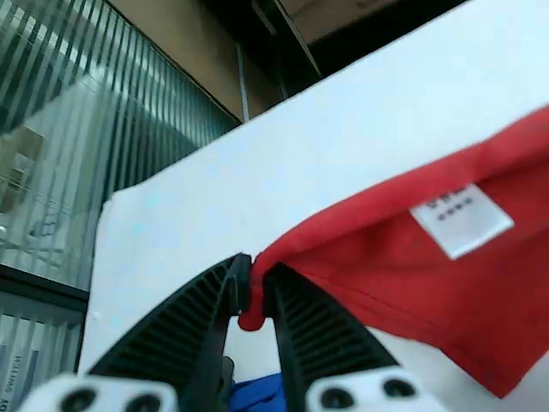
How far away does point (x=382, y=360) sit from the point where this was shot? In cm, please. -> 8.3 centimeters
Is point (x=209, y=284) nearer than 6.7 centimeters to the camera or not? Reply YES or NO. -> NO
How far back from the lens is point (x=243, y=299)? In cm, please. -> 12.1 centimeters
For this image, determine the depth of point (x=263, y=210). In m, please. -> 0.511 meters
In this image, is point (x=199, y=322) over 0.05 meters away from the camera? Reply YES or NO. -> YES
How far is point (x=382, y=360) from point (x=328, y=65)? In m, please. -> 1.314 meters
